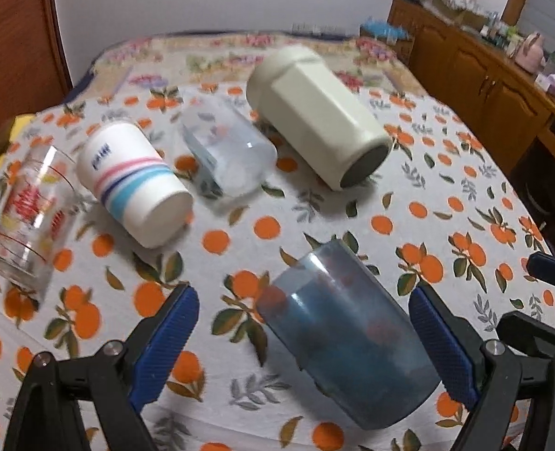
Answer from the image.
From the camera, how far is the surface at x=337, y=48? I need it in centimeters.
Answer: 112.7
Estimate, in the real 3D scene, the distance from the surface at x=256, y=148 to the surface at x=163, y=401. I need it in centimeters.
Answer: 19.1
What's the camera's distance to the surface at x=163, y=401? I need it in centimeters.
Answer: 14.5
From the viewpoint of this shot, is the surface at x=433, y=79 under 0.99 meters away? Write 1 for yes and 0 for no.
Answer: 0
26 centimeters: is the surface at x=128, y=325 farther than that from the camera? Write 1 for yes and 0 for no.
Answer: 0
